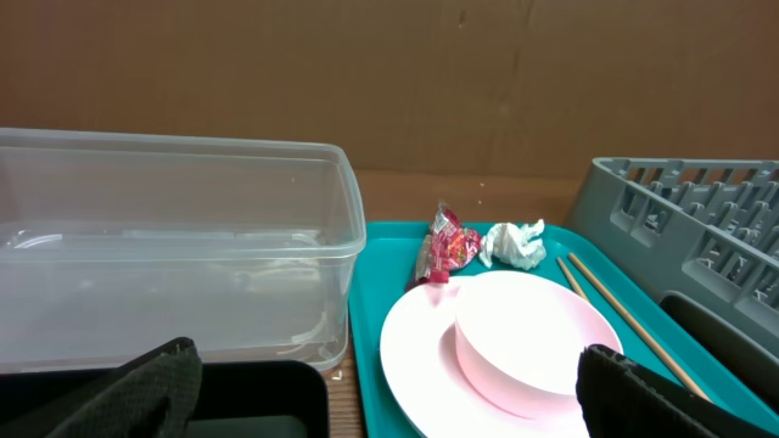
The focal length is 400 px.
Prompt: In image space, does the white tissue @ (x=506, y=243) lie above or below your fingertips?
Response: above

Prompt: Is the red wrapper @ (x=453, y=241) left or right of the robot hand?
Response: right

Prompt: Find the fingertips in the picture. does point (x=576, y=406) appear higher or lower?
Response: lower

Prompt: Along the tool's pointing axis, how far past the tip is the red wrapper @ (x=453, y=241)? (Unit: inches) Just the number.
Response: 11.9

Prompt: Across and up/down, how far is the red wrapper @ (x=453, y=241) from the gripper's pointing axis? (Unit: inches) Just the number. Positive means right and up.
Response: 2.6, -5.4

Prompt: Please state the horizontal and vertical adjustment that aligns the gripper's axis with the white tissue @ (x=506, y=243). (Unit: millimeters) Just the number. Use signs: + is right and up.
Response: 121, -133

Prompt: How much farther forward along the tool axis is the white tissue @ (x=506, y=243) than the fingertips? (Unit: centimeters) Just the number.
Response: 29.0

